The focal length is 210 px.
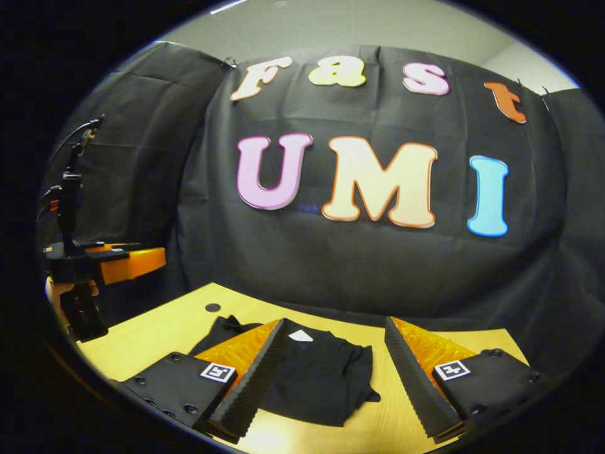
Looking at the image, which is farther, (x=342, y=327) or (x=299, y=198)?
(x=299, y=198)

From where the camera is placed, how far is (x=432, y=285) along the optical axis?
21.20 inches

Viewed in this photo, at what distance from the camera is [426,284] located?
545mm

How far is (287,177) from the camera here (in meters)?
0.682

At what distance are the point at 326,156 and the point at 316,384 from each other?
0.688 m

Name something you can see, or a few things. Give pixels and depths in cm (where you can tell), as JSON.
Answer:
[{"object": "black garment", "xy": [318, 378], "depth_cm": 28.8}, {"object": "wooden table", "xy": [149, 340]}]

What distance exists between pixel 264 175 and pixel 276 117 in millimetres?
270

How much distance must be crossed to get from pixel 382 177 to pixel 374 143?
5.36 inches

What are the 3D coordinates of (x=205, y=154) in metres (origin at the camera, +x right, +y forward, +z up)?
(-0.427, 0.779, 0.358)

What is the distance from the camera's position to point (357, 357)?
351mm

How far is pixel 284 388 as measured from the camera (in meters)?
0.258

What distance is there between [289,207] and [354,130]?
0.365 metres

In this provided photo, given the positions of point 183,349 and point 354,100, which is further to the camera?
point 354,100

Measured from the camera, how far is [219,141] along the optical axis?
740 millimetres

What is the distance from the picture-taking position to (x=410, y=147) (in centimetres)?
55.5

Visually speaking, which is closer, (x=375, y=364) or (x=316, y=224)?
(x=375, y=364)

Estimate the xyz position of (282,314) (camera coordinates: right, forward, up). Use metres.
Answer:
(-0.068, 0.570, -0.292)

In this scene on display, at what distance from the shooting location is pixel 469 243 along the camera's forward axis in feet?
1.608
